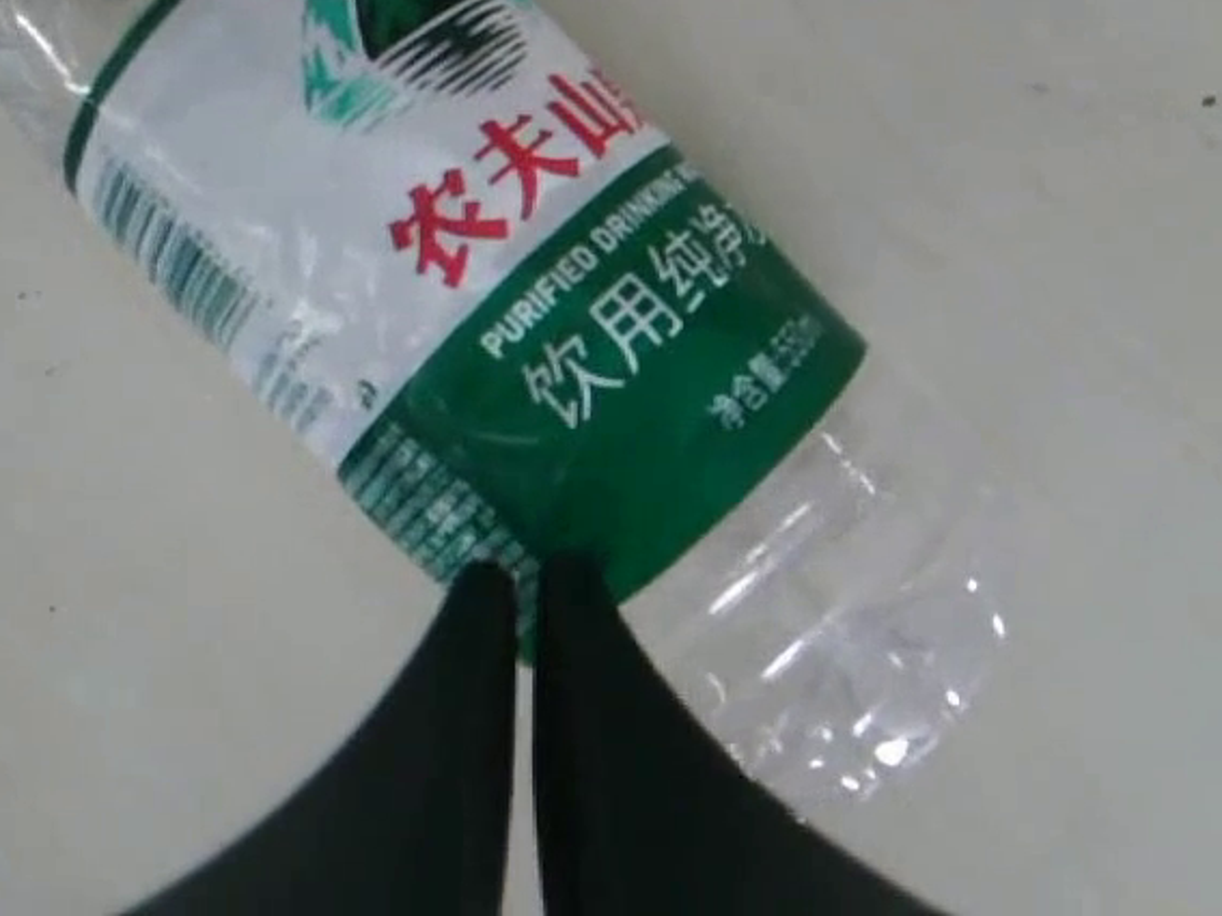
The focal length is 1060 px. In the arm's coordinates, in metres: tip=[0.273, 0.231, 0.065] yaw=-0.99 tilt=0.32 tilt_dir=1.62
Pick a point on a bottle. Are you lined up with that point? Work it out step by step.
Bottle: pixel (826, 626)
Where the gripper would land: (630, 461)
Gap right in the picture ≈ 0.035 m
Gap up in the picture ≈ -0.024 m
Picture right, in the arm's axes = (cos(yaw), sin(yaw)) = (cos(-0.99), sin(-0.99)) = (0.549, -0.836)
Picture up, in the arm's axes = (-sin(yaw), cos(yaw)) = (0.836, 0.549)
Move = gap right × picture right + gap up × picture up = 0.035 × (0.549, -0.836) + (-0.024) × (0.836, 0.549) = (-0.001, -0.042) m
Target = tip + move = (0.273, 0.231) + (-0.001, -0.042) = (0.272, 0.189) m
Distance to move = √((-0.001)² + (-0.042)²) = 0.042 m
Lined up (within 0.02 m)? 0.042 ≥ 0.02, so no
